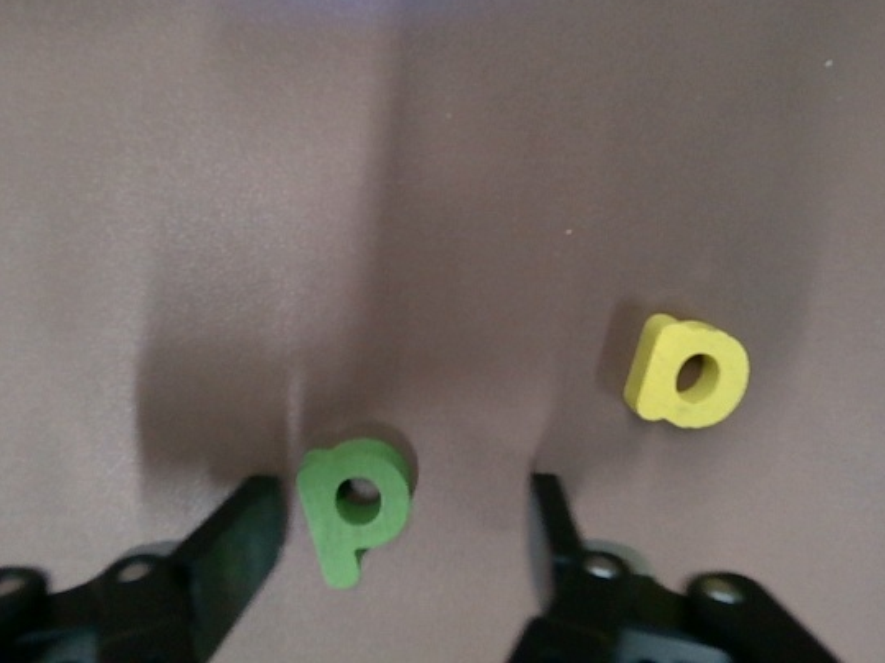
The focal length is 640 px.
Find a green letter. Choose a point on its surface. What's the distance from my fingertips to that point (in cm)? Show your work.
Where the fingertips would meet: pixel (407, 502), depth: about 16.4 cm
Green letter: pixel (352, 506), depth: about 15.1 cm
Forward = object depth - fingertip depth = 15.1 - 16.4 = -1.3 cm
Right of the fingertips: about -1.2 cm
Down from the fingertips: about -0.4 cm
Straight-line distance = sqrt(forward^2 + right^2 + down^2) = sqrt((-1.3)^2 + (-1.2)^2 + (-0.4)^2) = 1.8 cm
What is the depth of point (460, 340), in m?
0.146
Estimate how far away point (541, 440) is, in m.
0.152
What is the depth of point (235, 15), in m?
0.127
